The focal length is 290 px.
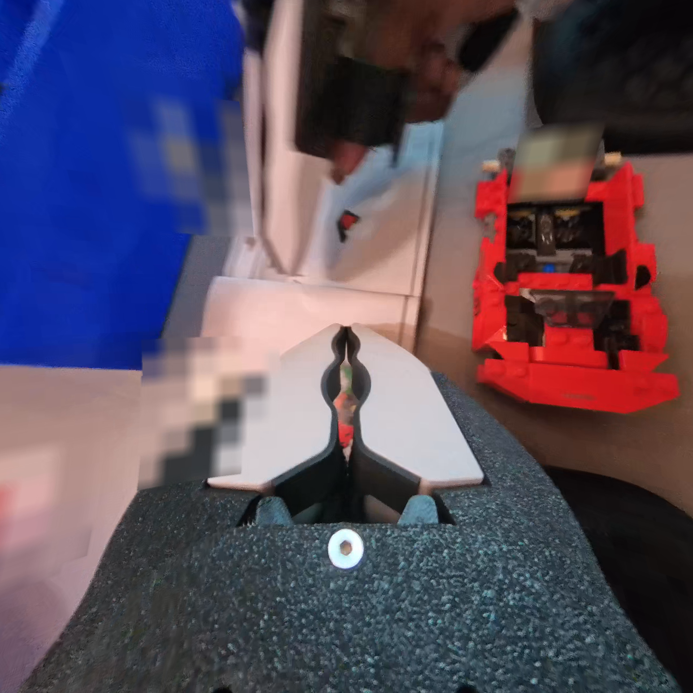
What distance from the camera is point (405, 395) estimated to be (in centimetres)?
8.7

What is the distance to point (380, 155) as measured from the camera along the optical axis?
18.8 cm

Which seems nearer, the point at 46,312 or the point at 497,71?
the point at 46,312

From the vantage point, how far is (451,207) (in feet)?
0.562

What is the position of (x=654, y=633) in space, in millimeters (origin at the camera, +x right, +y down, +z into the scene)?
(108, 101, 102)

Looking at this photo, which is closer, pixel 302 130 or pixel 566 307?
pixel 302 130

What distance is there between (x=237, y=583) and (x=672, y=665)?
15.7cm

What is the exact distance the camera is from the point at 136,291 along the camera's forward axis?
170mm

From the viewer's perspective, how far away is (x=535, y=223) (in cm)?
15.5

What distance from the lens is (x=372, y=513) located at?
144 mm

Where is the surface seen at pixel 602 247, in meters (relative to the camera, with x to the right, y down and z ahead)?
(0.129, -0.050, 0.146)

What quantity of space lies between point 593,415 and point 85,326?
249mm

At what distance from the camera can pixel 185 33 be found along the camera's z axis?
0.563 ft

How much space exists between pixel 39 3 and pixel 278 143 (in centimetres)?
32.5

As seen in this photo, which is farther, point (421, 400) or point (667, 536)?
point (667, 536)

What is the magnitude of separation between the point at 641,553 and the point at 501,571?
0.111 metres

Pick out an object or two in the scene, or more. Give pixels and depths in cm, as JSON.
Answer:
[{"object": "lifted page", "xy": [375, 206], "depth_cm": 18.1}, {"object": "open instruction booklet", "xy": [300, 300], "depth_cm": 16.9}]

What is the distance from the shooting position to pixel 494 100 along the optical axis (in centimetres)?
18.0
